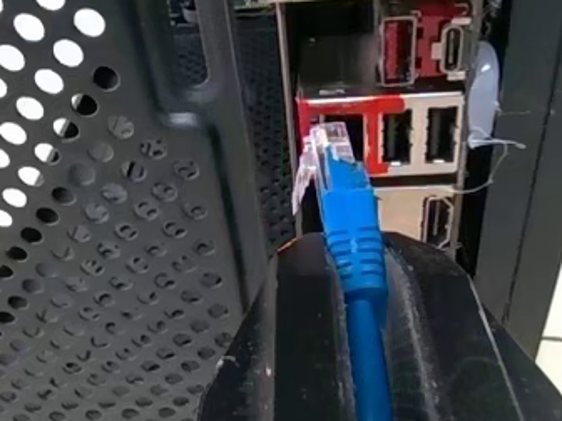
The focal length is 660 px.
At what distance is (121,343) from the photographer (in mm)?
171

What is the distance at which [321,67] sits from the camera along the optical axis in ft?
0.42

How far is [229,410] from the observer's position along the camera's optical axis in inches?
2.53

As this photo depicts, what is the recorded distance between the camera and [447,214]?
0.15m

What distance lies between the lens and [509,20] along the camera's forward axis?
4.60 inches

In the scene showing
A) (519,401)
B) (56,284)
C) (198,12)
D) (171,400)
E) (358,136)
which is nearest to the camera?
(519,401)

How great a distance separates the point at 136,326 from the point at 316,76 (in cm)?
8.0

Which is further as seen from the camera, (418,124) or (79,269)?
(79,269)

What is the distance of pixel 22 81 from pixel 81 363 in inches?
3.36

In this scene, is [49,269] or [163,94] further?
[49,269]

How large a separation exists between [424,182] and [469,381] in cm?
8.1

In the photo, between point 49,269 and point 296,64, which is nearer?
point 296,64

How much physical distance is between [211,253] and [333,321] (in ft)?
0.27

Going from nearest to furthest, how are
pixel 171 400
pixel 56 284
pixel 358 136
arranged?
1. pixel 358 136
2. pixel 56 284
3. pixel 171 400

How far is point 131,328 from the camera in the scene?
0.547 ft

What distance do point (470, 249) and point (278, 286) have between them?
9.0cm

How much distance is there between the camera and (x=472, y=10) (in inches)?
4.63

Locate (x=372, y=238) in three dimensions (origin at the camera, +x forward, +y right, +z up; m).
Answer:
(0.088, 0.012, -0.004)

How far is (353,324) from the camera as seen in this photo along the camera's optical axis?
0.08 metres

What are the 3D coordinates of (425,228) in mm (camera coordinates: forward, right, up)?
(149, 33, -4)

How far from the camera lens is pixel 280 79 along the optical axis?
128 millimetres

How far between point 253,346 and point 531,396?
0.03 metres

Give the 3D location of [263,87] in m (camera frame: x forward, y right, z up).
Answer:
(0.127, -0.003, 0.024)
